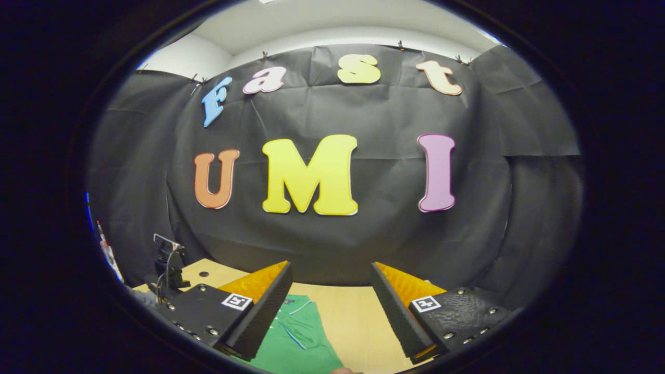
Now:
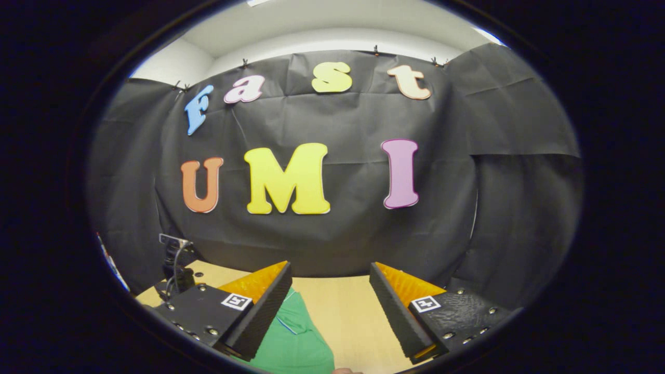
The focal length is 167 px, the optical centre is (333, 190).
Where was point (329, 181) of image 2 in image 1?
[358, 177]
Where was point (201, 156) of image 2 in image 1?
[216, 148]
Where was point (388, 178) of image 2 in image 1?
[424, 177]
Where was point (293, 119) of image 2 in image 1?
[318, 109]
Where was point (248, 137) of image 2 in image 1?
[268, 128]
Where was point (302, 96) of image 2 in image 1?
[327, 86]
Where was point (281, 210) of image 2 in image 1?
[301, 209]
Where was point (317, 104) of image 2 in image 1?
[344, 95]
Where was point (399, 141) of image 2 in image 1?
[435, 136]
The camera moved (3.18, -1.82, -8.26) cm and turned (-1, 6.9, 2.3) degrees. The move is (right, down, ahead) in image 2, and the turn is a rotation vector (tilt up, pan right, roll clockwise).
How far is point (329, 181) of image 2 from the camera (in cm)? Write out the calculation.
In image 1: (358, 177)
Lens distortion: small
With the camera's turn undone = (358, 177) rotated by (1, -6.9, -2.3) degrees = (337, 174)
Parallax in x = 337 - 329 = 8 px, too small to triangulate
Depth by eye ~ 66.7 cm
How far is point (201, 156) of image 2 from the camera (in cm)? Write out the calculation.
In image 1: (216, 148)
Lens distortion: too large to triangulate
Depth by eye ~ 66.9 cm
